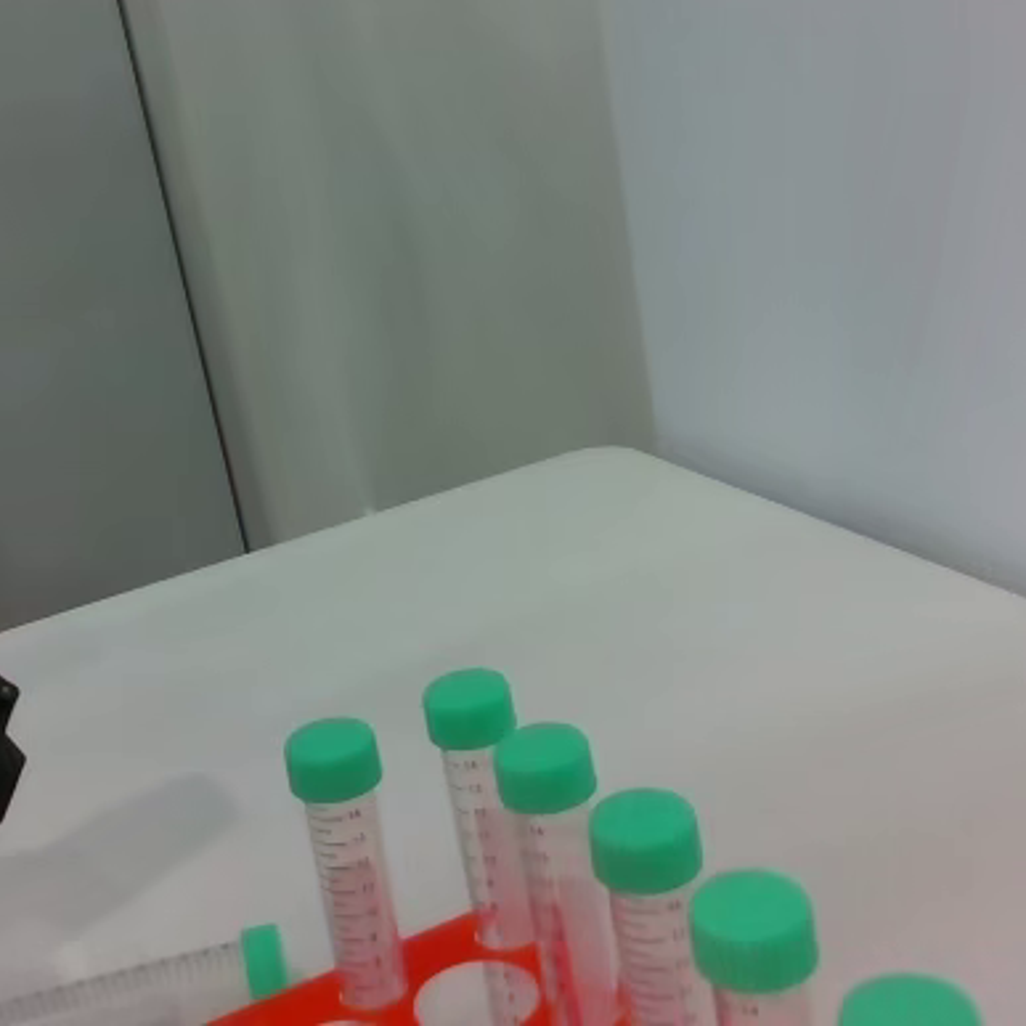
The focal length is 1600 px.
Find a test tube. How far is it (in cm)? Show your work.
Pixel: (748, 918)
Edge pixels: (693, 947), (815, 947)
Apparent size = 815 − 693 = 122 px
Physical size ≈ 1.9 cm
Distance from the camera = focal length × physical size / apparent size = 1600 × 1.9 / 122 = 24.9 cm
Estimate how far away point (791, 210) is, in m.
0.72
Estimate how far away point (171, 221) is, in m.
1.90
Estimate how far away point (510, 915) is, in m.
0.34
